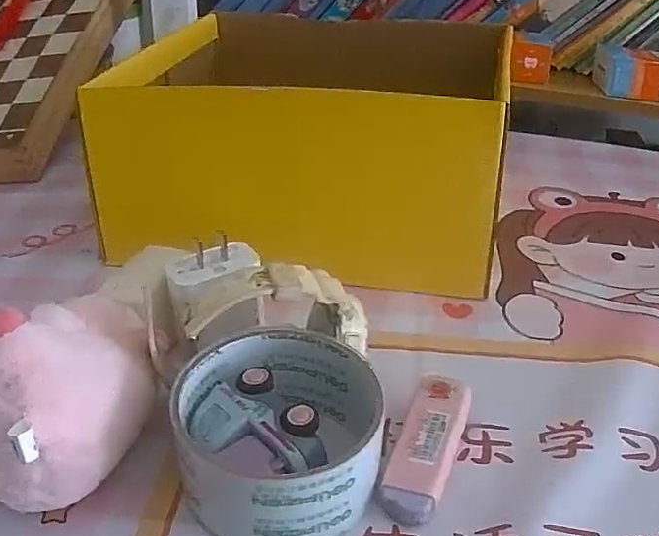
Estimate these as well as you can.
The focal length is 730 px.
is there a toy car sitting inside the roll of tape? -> yes, there is
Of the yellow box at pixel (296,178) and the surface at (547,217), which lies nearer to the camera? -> yellow box at pixel (296,178)
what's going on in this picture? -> an open yellow box stands on a table behind a pink plush, a white charger, a roll of tape with a little toy car in it and a pink stick-shaped item.
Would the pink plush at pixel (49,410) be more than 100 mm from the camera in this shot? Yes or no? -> yes
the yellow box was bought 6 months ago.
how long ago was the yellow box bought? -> it was bought 6 months ago.
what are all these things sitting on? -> they're on a table with a pink and white cartoon-print cover that has chinese writing on it.
